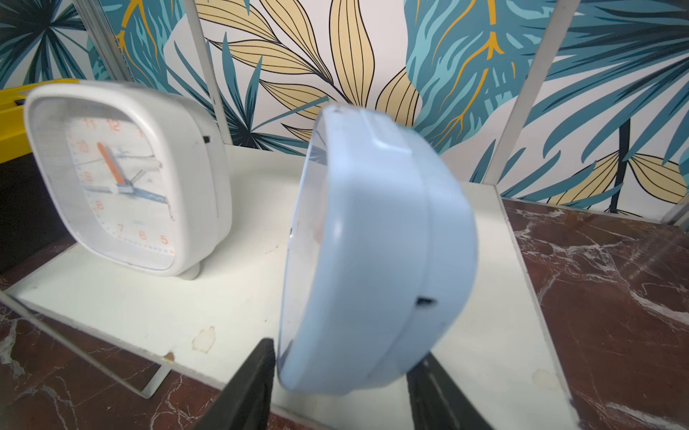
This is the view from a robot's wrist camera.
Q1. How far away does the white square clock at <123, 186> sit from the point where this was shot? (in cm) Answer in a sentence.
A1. In this image, the depth of the white square clock at <123, 186> is roughly 13.0cm.

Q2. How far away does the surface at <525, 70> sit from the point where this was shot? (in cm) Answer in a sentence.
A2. In this image, the depth of the surface at <525, 70> is roughly 40.1cm.

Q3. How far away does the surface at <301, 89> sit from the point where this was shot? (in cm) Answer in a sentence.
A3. In this image, the depth of the surface at <301, 89> is roughly 51.3cm.

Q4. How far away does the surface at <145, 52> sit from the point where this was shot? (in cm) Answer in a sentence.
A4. In this image, the depth of the surface at <145, 52> is roughly 55.8cm.

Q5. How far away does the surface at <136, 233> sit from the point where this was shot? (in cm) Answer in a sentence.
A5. In this image, the depth of the surface at <136, 233> is roughly 14.5cm.

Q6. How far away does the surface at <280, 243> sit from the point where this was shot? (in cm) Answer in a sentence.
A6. In this image, the depth of the surface at <280, 243> is roughly 16.8cm.

